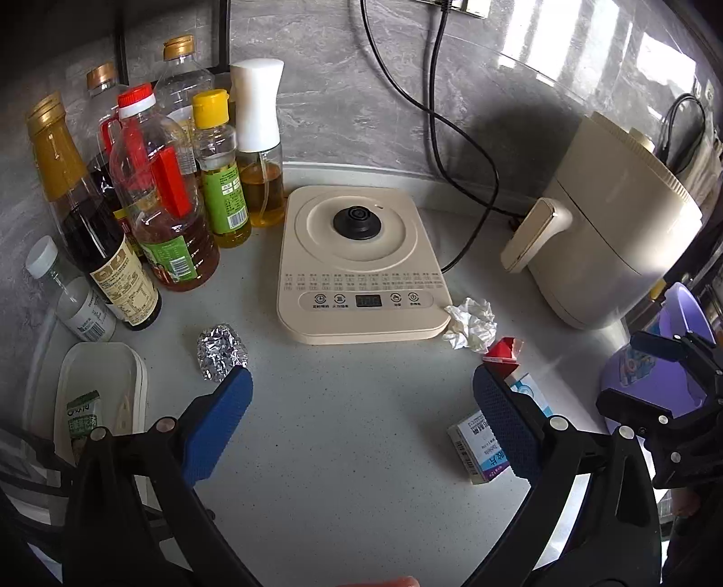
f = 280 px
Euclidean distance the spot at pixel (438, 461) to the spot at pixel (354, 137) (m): 0.37
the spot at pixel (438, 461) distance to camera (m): 0.20
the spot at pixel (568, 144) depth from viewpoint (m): 0.30
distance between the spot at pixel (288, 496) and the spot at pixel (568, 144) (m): 0.57
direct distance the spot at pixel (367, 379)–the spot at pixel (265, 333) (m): 0.10
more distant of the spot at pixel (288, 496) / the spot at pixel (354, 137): spot at pixel (354, 137)
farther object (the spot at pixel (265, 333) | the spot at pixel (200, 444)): spot at pixel (265, 333)
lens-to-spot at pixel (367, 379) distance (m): 0.24
